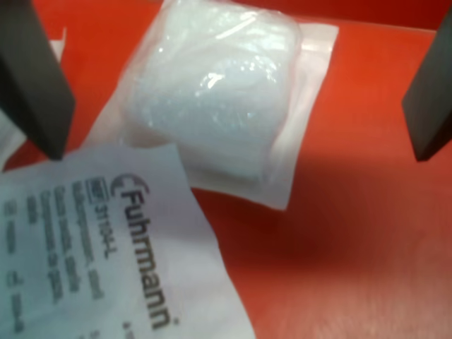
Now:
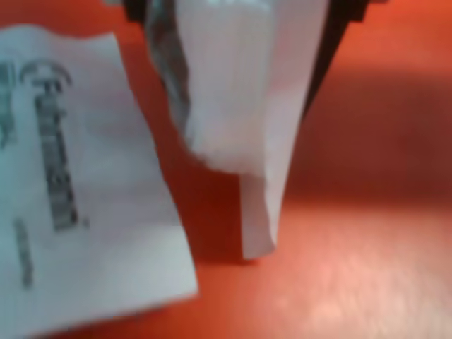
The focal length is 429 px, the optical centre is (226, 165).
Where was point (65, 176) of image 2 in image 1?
[155, 279]
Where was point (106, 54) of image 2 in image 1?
[171, 160]
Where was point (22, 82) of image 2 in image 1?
[113, 195]
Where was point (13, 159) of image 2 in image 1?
[114, 266]
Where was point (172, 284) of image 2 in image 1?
out of view
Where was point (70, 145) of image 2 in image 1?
[157, 250]
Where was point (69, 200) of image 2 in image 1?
[161, 301]
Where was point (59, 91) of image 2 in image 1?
[142, 201]
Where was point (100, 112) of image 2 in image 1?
[175, 218]
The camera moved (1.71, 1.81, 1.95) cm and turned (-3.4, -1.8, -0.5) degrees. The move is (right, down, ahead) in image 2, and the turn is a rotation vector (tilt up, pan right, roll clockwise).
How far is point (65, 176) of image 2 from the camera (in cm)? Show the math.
In image 1: (155, 279)
Lens distortion: small
With the camera's turn undone = (155, 279) rotated by (3.4, 1.8, 0.5) degrees = (169, 251)
Shift in x = 169 - 65 = 104 px
Pixels from centre = 169 - 226 = -57 px
Depth = (focal length * move right - pixels from centre * move ahead) / shift = (429 * 1.71 - (-57) * 1.95) / 104 = (733.59 - (-111.15)) / 104 = 844.74 / 104 = 8.1 cm
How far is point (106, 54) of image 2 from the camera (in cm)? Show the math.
In image 1: (171, 160)
Lens distortion: small
With the camera's turn undone = (171, 160) rotated by (3.4, 1.8, 0.5) degrees = (185, 134)
Shift in y = 134 - 54 = 80 px
Pixels from centre = 134 - 165 = -31 px
Depth = (focal length * move down - pixels from centre * move ahead) / shift = (429 * 1.81 - (-31) * 1.95) / 80 = (776.49 - (-60.45)) / 80 = 836.94 / 80 = 10.5 cm
